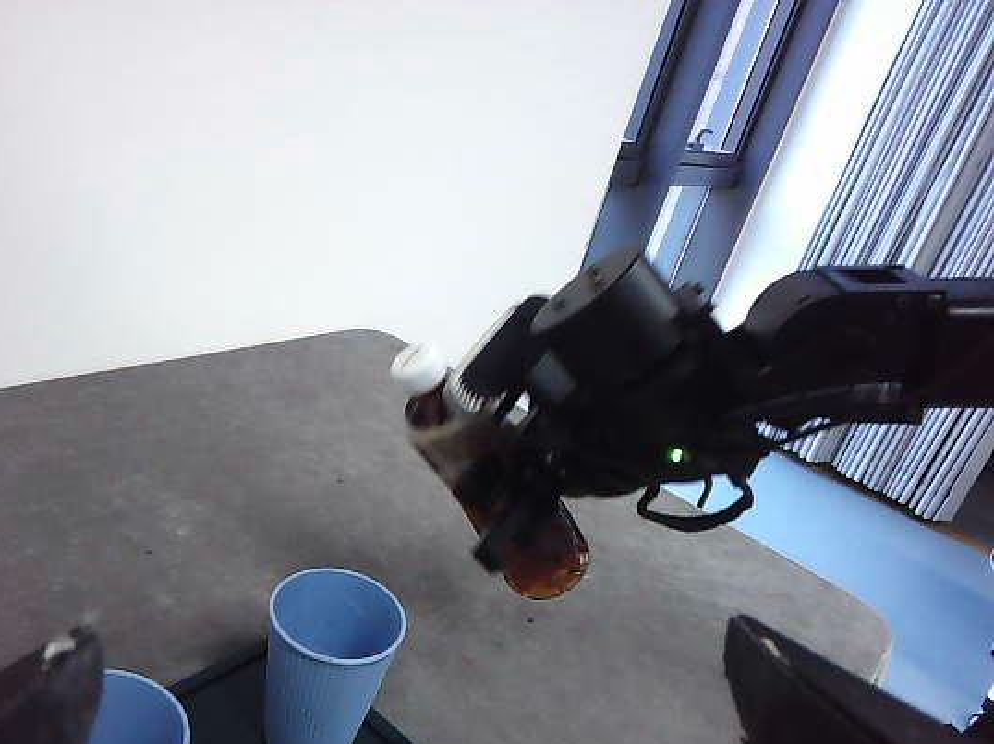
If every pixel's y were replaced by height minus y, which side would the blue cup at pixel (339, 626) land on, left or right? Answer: left
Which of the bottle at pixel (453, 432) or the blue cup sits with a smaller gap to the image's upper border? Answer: the bottle
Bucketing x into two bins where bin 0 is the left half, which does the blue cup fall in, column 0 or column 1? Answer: column 0
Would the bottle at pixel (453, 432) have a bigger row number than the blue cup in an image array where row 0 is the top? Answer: no
